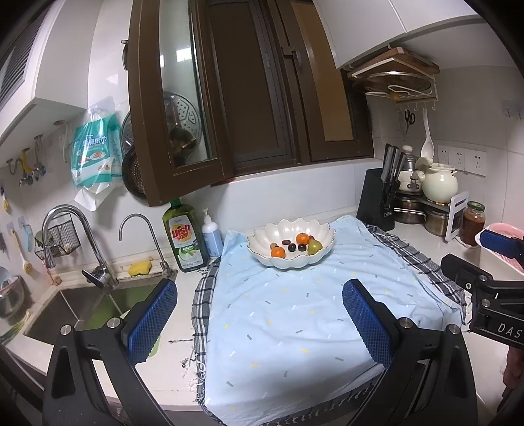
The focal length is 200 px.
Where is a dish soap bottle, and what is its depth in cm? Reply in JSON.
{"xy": [184, 237], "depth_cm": 60.8}
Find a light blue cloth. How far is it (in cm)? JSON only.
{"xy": [286, 349], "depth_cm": 31.6}
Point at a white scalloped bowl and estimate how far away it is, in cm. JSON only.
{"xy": [259, 243], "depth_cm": 69.6}
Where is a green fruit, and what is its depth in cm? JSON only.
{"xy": [311, 246], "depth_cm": 59.1}
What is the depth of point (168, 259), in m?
0.686
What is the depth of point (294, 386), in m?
0.241
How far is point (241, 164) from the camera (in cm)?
82.7
